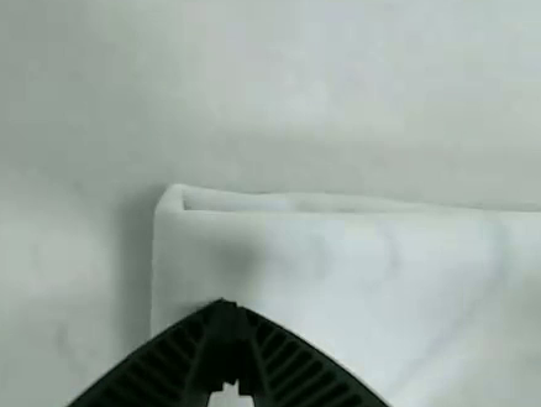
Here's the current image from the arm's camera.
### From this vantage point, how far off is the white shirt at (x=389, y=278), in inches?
5.9 inches.

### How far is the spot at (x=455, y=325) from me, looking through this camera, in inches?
6.1 inches.

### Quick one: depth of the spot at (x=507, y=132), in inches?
5.5 inches.

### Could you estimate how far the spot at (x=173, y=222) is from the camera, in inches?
5.5 inches.

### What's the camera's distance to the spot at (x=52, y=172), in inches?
5.4 inches.

